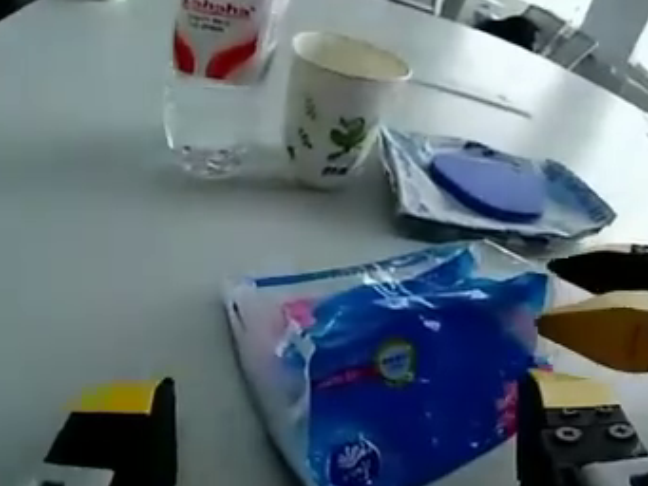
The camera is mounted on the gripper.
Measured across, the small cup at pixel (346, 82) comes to 53 millimetres.
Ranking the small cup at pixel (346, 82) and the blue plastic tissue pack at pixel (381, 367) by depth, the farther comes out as the small cup.
